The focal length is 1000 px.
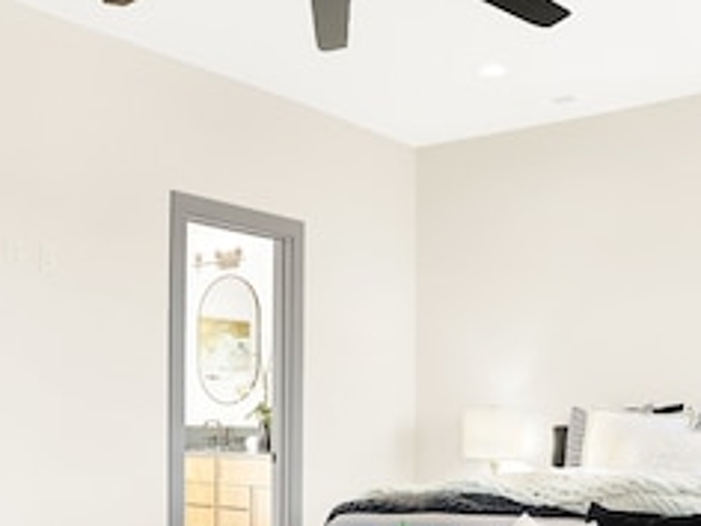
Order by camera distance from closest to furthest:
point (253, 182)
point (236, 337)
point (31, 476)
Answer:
point (31, 476) < point (253, 182) < point (236, 337)

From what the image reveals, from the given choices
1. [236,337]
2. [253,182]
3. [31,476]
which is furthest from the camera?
[236,337]

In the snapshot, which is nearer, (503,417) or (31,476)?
(31,476)

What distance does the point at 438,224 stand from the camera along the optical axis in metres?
6.16

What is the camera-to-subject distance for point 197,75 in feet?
15.8

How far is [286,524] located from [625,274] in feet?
7.28

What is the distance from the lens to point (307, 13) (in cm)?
418

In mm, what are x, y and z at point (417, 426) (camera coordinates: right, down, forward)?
(408, 1013, 6081)

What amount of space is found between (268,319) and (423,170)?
139 cm

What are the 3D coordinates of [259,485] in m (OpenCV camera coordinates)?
(-0.52, 1.27, 5.55)

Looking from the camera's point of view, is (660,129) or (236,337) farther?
(236,337)

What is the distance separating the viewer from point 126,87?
447 cm

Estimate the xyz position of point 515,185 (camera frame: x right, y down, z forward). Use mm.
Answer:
(934, -418, 5837)

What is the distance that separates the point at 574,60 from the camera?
15.5 ft

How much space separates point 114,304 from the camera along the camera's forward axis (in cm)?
428

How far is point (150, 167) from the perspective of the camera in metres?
4.53

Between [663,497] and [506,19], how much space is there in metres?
2.08

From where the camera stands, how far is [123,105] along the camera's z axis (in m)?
4.45

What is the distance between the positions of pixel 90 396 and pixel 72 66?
1.37m

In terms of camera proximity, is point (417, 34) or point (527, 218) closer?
point (417, 34)

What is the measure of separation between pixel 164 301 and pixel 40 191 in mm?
753

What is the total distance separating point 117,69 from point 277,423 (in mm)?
1920

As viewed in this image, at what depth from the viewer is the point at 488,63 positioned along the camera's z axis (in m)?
4.79
